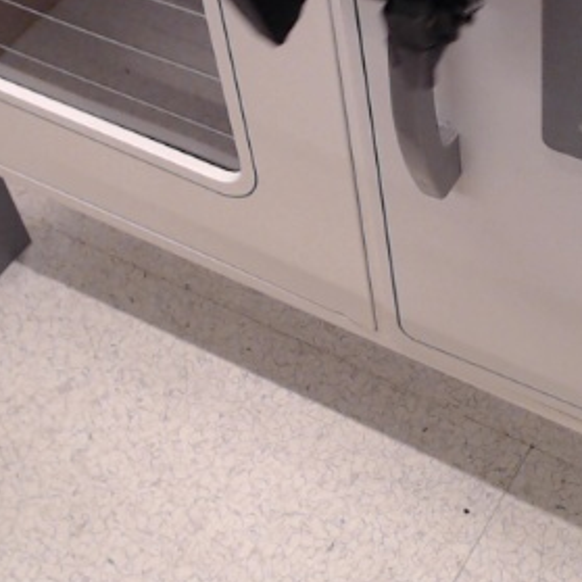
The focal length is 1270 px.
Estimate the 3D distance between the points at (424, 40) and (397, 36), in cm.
0.9
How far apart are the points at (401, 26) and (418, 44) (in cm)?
1.0
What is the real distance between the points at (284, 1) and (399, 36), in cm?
6.4
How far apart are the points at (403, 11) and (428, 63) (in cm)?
2.9
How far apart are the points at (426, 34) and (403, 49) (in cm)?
1.5
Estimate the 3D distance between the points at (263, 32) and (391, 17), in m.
0.071
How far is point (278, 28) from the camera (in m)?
0.443
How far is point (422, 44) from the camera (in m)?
0.394
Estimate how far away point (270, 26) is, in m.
0.437
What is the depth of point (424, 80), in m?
0.419
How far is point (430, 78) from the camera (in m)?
0.419
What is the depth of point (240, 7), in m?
0.427
